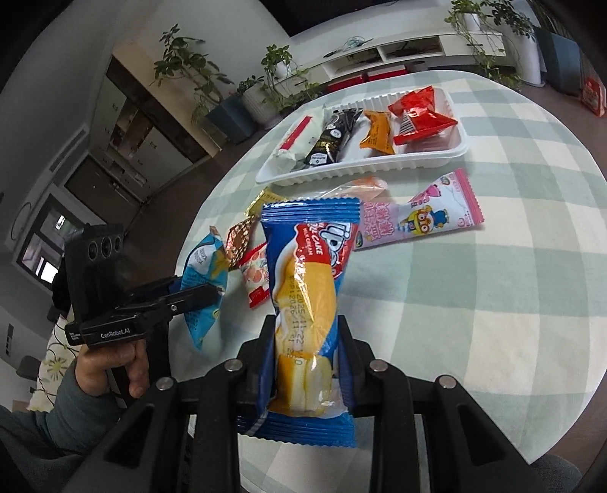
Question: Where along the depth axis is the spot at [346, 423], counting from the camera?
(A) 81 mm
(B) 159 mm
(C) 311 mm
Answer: A

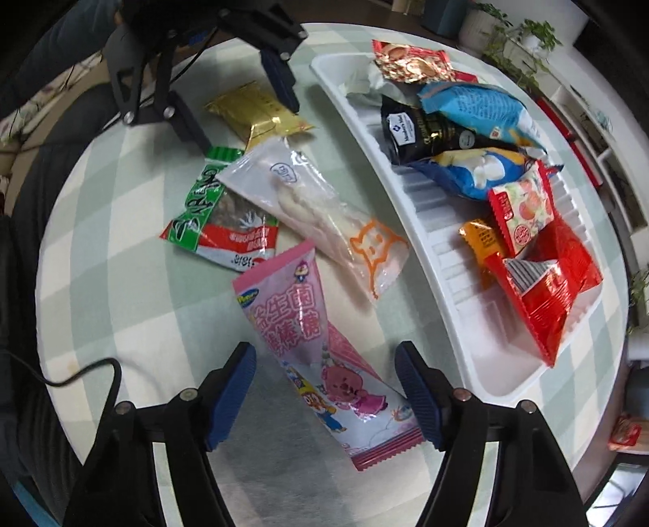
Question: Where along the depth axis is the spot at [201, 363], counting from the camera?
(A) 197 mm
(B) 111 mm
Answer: B

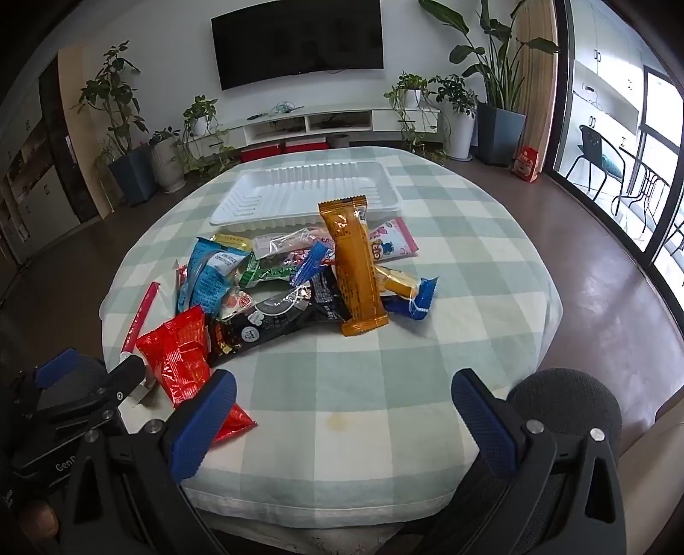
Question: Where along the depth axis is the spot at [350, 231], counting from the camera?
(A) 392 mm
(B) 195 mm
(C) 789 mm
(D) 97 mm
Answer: B

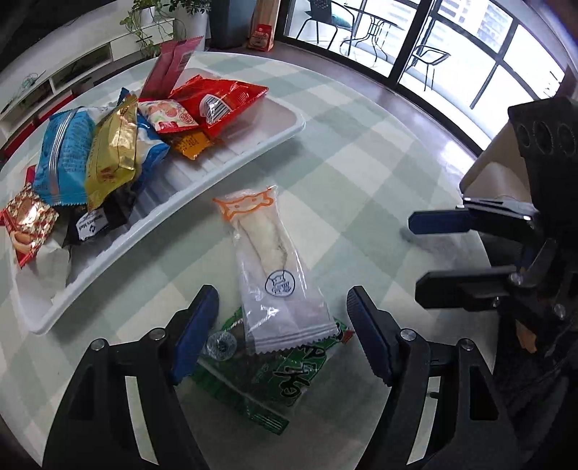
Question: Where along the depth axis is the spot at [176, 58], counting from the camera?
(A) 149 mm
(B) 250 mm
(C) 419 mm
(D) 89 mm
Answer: A

